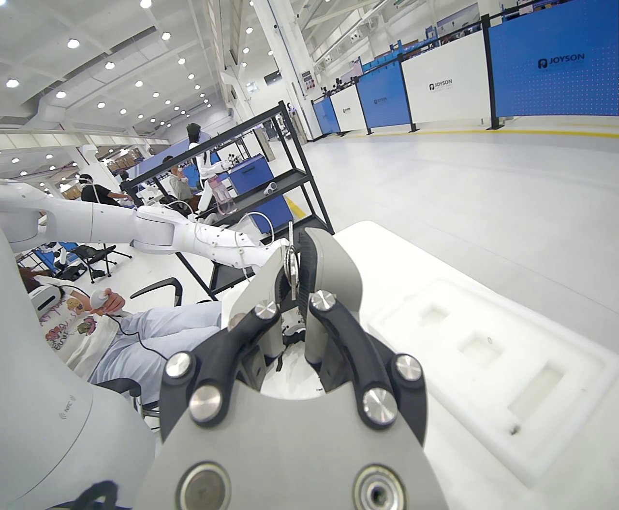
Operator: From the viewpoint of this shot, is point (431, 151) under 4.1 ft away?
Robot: no
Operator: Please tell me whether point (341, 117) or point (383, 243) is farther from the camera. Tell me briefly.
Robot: Of point (341, 117) and point (383, 243), the more distant from the viewpoint is point (341, 117).
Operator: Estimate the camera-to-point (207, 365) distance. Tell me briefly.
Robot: Along the camera's viewing axis, point (207, 365) is 0.2 ft out.
